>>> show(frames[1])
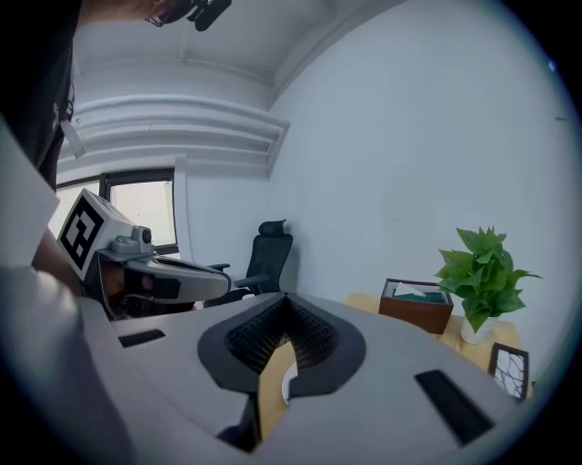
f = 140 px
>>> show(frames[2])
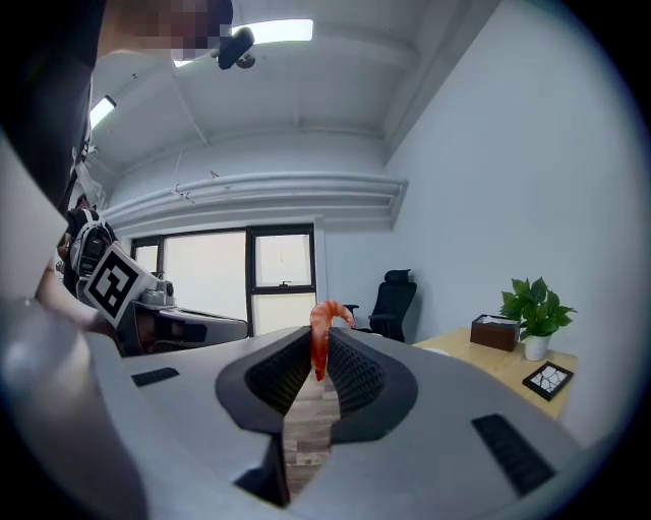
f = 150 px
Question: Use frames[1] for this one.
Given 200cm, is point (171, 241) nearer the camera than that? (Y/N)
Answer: Y

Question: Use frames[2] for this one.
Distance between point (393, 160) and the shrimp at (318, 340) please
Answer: The real-world distance between point (393, 160) and the shrimp at (318, 340) is approximately 225cm.

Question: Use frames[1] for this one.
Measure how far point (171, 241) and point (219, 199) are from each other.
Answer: The segment joining point (171, 241) and point (219, 199) has a length of 75cm.

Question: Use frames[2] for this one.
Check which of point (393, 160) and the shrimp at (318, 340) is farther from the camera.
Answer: Given point (393, 160) and the shrimp at (318, 340), the farther one from the lens is point (393, 160).

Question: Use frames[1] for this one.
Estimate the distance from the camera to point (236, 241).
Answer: Judging by eye, point (236, 241) is 142cm from the camera.

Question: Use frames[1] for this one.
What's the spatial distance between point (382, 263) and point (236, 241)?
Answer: A string stretched from point (382, 263) to point (236, 241) would measure 133cm.

